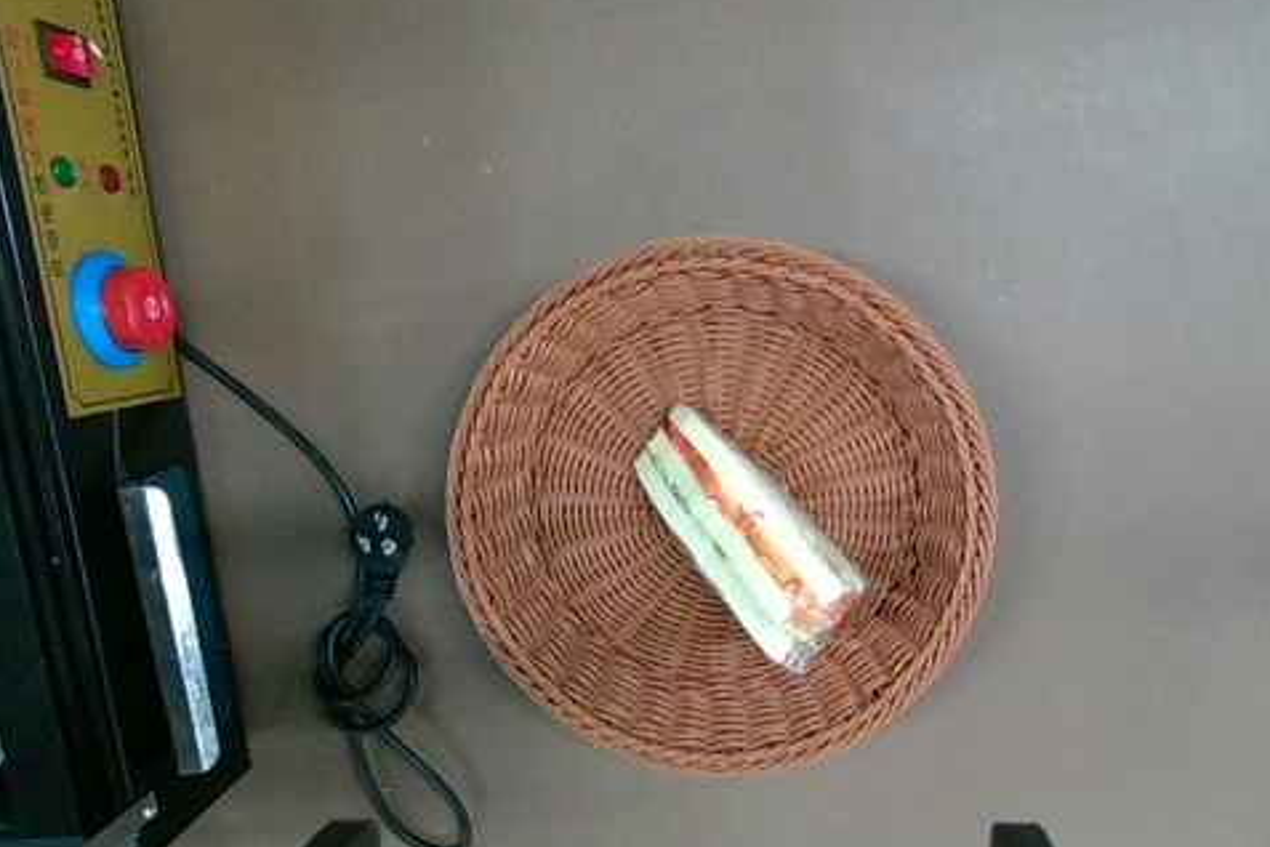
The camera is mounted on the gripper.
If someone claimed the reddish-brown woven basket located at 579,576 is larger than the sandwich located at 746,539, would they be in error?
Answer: no
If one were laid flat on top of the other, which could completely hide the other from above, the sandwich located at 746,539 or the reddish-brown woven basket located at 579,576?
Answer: the reddish-brown woven basket
